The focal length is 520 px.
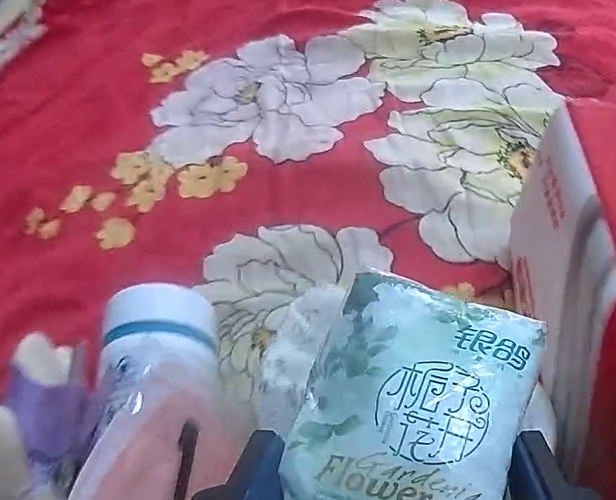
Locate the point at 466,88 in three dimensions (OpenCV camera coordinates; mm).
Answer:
(97, -105, 313)

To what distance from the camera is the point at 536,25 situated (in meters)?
0.36

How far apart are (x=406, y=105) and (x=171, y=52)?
221 millimetres

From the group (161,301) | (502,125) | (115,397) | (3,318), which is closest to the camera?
(115,397)

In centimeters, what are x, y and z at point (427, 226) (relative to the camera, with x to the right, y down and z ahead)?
(5.4, -1.1, 23.6)

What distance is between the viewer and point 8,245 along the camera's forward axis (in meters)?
0.30

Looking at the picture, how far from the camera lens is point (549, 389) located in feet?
0.47

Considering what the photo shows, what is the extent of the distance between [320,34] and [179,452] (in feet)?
1.10

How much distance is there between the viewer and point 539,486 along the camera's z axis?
0.09 m

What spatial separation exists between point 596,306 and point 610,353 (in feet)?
0.05

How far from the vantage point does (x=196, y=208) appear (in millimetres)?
278

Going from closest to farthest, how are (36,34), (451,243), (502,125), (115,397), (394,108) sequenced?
(115,397), (451,243), (502,125), (394,108), (36,34)

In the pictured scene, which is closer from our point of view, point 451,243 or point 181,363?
point 181,363

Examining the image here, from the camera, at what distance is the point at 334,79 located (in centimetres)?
34.3

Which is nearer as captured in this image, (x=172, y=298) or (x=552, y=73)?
(x=172, y=298)

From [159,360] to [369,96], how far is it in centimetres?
21.8

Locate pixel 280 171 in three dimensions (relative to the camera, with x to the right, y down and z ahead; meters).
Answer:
(-0.015, -0.042, 0.282)

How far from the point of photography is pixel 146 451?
0.14 m

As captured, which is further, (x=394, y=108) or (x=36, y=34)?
(x=36, y=34)

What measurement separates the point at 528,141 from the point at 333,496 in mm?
236

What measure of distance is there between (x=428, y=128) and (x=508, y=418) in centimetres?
21.6

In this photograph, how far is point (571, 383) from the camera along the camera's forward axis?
12.9cm

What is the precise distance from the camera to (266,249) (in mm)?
248
